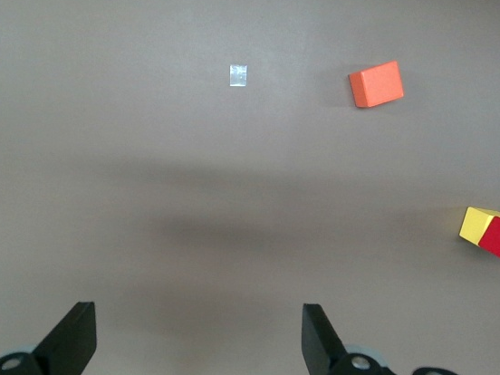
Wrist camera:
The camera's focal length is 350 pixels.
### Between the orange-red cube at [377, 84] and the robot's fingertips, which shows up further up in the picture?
In the picture, the orange-red cube at [377, 84] appears further up.

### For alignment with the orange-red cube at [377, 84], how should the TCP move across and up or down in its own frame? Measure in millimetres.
Move the gripper 218 millimetres right and 161 millimetres up.

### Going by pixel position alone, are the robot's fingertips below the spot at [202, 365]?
No.

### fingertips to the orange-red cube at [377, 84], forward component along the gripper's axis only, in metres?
Around 0.320 metres forward.

